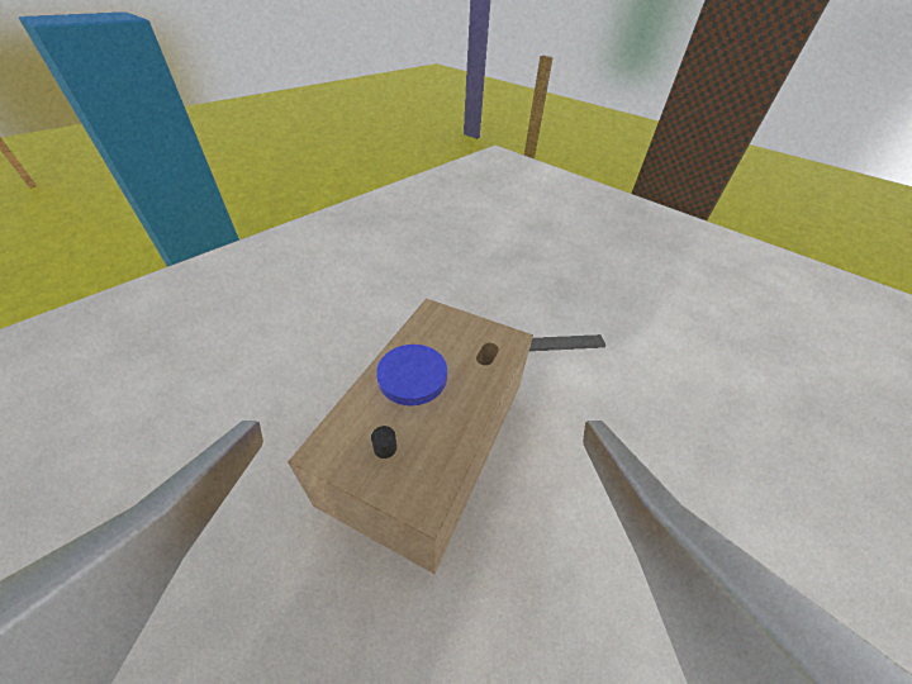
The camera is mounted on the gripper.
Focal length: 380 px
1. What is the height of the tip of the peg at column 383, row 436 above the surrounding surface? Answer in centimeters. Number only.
1
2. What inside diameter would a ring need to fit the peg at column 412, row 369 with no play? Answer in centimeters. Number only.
4
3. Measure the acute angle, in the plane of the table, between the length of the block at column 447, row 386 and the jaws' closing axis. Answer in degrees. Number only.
64
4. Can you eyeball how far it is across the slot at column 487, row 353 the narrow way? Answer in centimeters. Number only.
1
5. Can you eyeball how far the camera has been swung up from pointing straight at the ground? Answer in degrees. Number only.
44
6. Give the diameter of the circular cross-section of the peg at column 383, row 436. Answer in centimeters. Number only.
1
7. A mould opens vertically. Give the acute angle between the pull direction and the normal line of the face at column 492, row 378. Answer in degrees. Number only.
0
